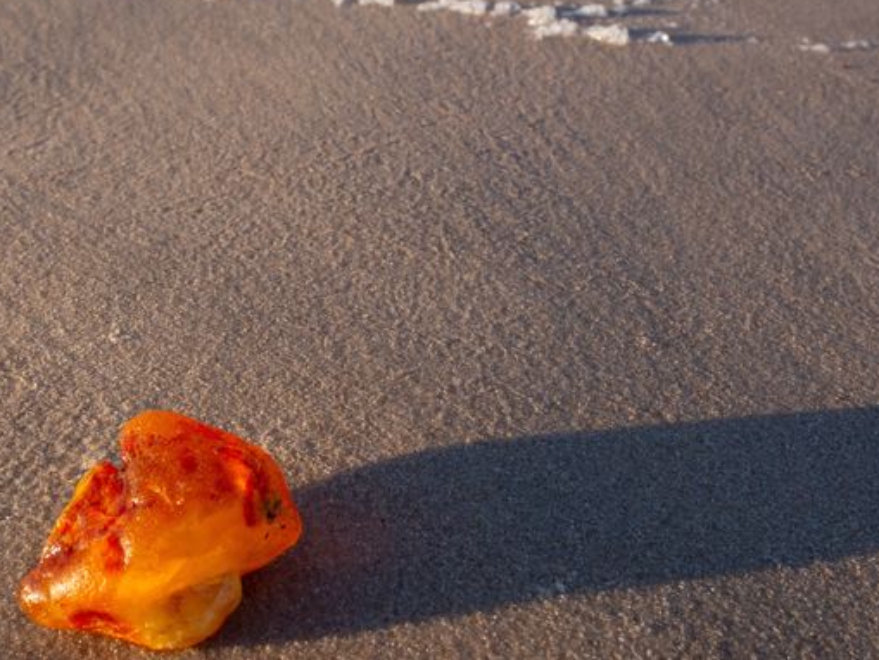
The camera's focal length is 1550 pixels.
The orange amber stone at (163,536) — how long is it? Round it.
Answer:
6 cm
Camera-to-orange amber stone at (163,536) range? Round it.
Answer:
29 cm
